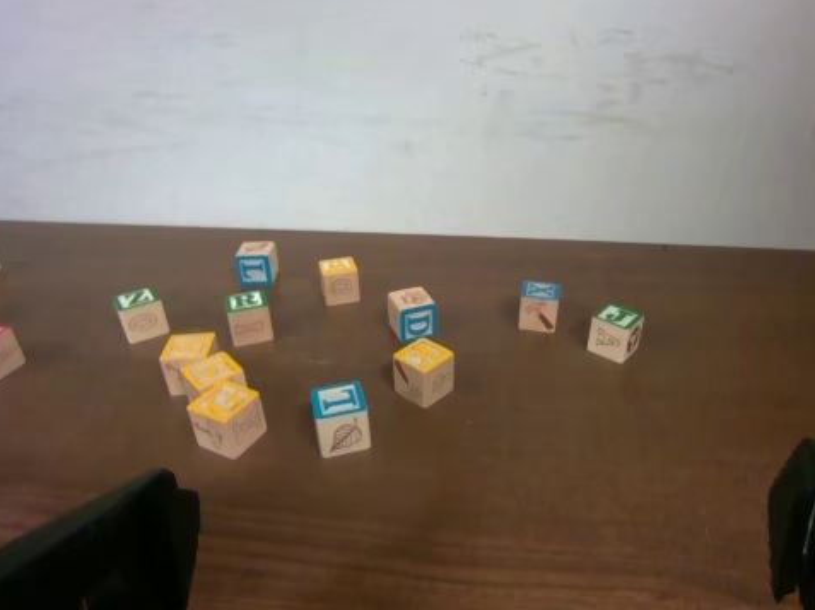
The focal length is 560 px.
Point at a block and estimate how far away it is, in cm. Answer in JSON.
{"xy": [422, 363], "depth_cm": 36.4}
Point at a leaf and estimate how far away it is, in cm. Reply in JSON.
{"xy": [347, 436], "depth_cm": 33.1}
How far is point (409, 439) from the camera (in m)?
0.347
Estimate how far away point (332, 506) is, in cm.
30.1
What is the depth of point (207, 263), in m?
0.561
